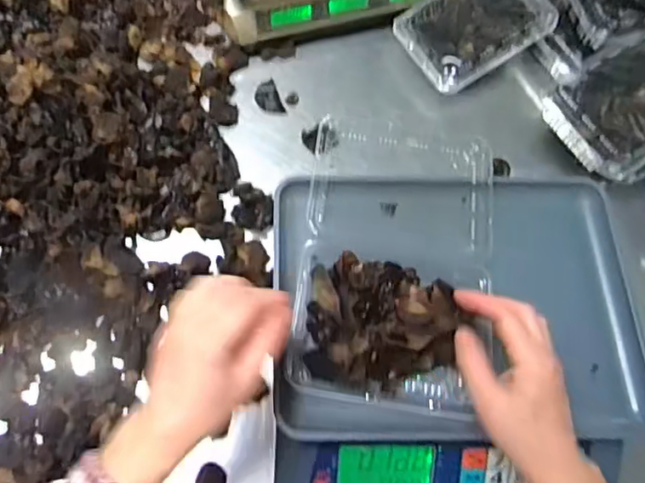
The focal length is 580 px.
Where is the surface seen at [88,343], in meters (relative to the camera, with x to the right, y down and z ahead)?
(-0.262, 0.113, 0.641)

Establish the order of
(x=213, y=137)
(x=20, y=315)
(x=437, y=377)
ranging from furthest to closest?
1. (x=213, y=137)
2. (x=20, y=315)
3. (x=437, y=377)

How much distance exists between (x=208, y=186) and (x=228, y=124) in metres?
0.107

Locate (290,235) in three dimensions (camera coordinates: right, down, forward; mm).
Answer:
(-32, -7, 560)

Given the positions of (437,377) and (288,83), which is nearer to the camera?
(437,377)

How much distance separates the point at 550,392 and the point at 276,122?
1.558 ft

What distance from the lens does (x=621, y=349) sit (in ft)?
1.845

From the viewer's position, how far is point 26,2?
0.751m

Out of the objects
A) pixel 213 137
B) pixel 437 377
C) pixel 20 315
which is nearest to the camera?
pixel 437 377

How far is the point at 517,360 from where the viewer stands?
1.419 ft

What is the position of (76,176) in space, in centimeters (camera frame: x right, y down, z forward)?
(-28.4, -7.5, 64.0)

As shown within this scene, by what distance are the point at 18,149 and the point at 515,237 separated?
574 mm

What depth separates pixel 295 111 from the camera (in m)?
0.760

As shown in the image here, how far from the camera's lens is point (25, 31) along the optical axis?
0.743 metres

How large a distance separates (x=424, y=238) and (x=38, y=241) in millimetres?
420

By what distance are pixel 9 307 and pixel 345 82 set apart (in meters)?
0.522

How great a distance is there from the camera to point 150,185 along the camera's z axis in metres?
0.665

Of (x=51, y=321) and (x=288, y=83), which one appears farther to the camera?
(x=288, y=83)

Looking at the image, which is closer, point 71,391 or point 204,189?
point 71,391

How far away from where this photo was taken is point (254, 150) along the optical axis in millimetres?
743

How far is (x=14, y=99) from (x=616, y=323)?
0.683 m

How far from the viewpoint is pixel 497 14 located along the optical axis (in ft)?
2.392

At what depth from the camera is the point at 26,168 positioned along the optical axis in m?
0.619
